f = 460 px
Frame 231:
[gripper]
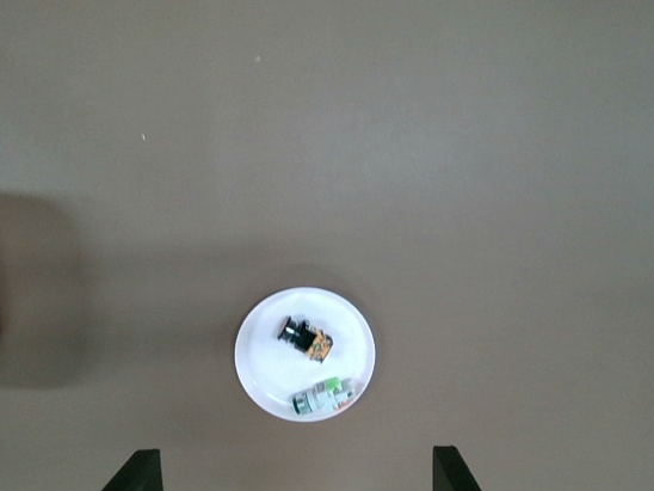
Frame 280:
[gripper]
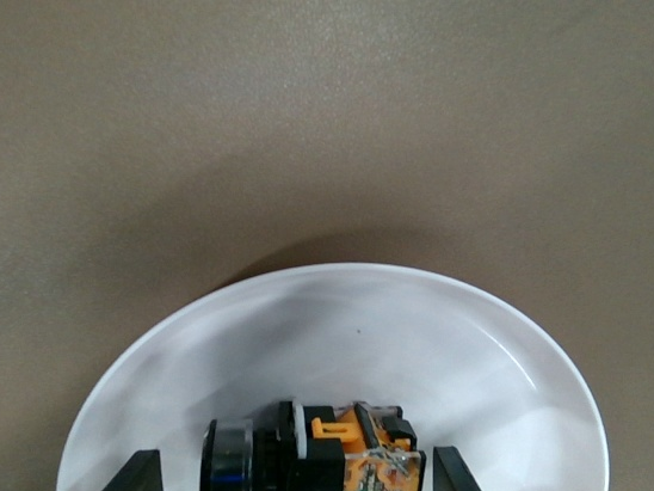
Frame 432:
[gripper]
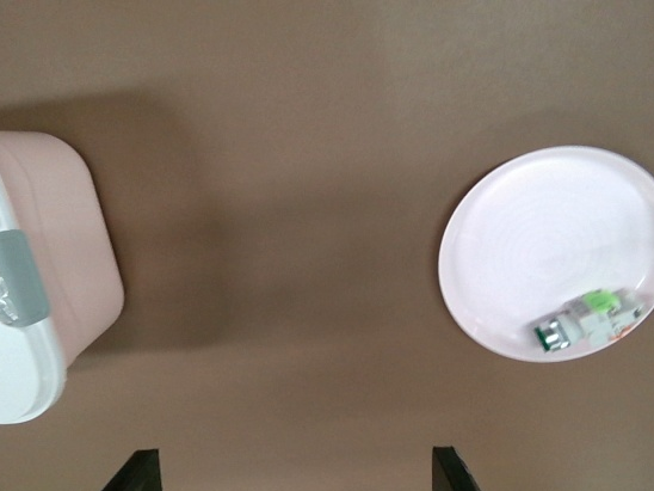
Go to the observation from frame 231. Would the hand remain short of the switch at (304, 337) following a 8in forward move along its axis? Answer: yes
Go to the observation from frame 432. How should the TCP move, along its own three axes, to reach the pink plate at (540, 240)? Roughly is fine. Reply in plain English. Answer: The move that takes the tool tip to the pink plate at (540, 240), in its own frame, is 8in to the right, 3in up and 9in forward.
